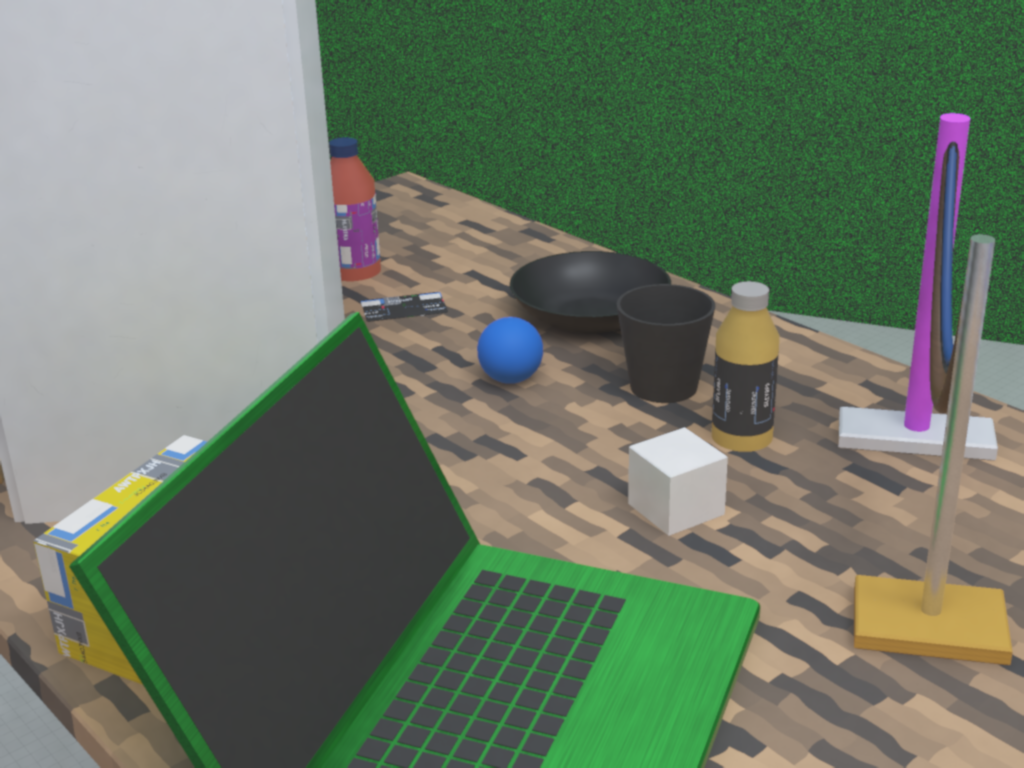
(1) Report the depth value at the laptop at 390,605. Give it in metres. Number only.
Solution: 0.955
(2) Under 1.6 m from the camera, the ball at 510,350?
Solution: Yes
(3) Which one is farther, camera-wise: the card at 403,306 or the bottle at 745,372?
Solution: card
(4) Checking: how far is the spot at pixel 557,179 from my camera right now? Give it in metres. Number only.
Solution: 3.621
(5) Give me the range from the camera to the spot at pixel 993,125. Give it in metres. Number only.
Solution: 3.151
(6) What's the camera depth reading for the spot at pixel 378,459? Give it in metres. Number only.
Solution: 0.985
